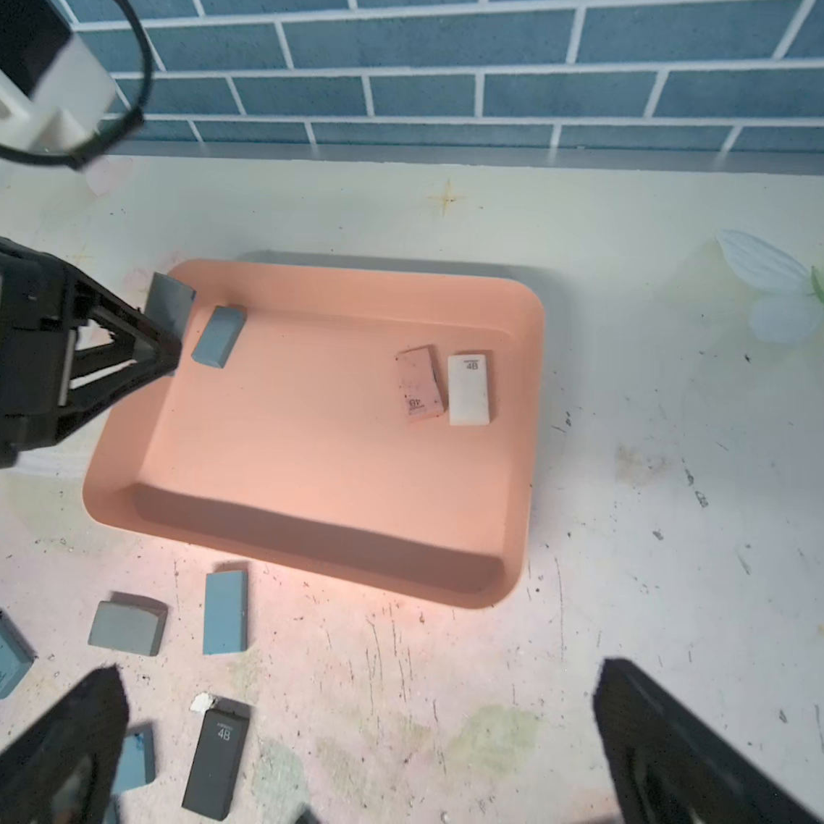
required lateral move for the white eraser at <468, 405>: right
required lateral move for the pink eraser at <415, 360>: right
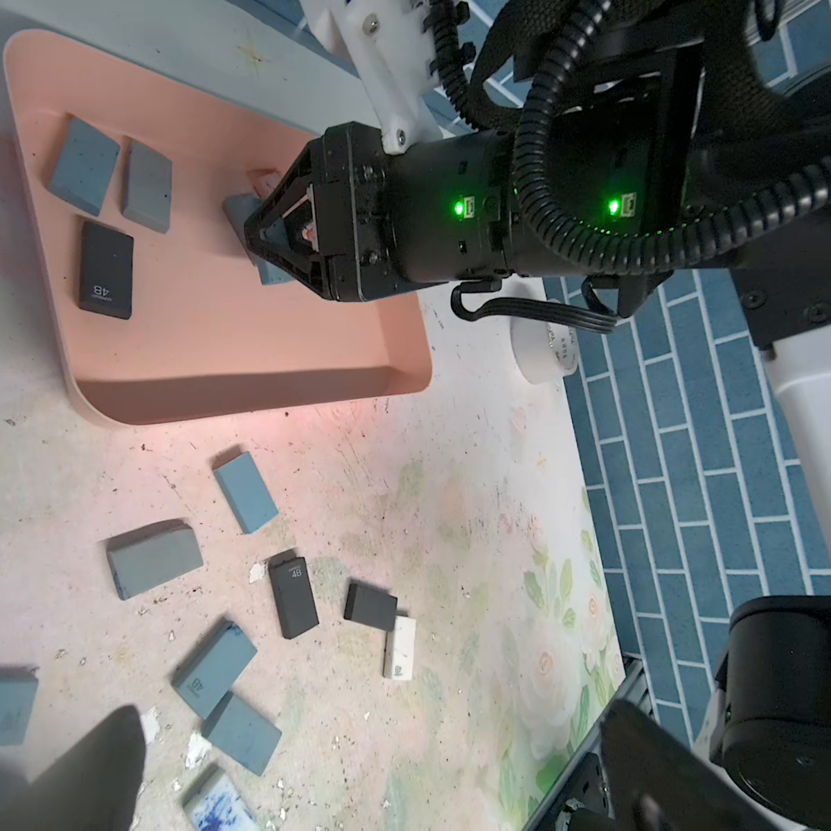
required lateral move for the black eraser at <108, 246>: left
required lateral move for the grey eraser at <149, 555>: left
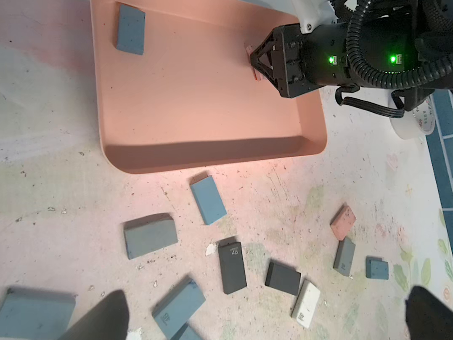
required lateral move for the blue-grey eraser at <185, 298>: left
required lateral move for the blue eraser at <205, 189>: left
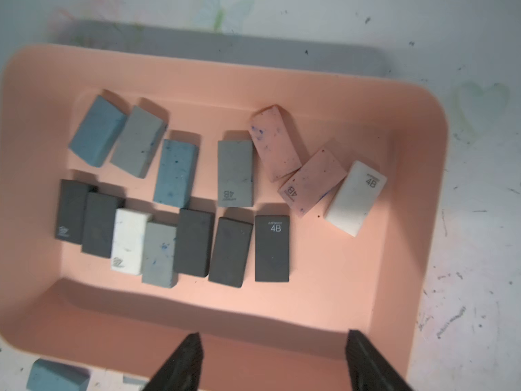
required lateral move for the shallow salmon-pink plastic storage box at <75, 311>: left
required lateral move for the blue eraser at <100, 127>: left
